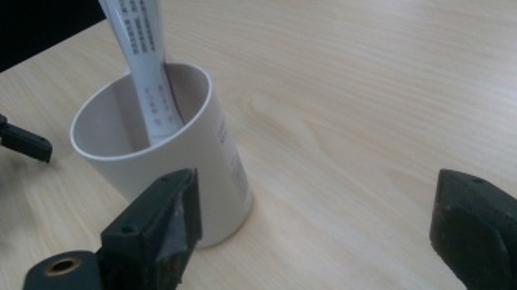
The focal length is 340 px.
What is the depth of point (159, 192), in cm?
8.3
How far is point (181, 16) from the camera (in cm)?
47.1
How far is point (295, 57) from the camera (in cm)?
35.6
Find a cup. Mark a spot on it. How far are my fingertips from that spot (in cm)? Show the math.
Where the fingertips would meet: pixel (311, 190), depth ≈ 11.2 cm
Cup: pixel (107, 131), depth ≈ 19.1 cm
Forward = object depth - fingertip depth = 19.1 - 11.2 = 7.9 cm
Right of the fingertips ≈ -11.0 cm
Down from the fingertips ≈ -2.8 cm
Distance = sqrt(forward^2 + right^2 + down^2) = sqrt(7.9^2 + (-11.0)^2 + (-2.8)^2) = 13.8 cm
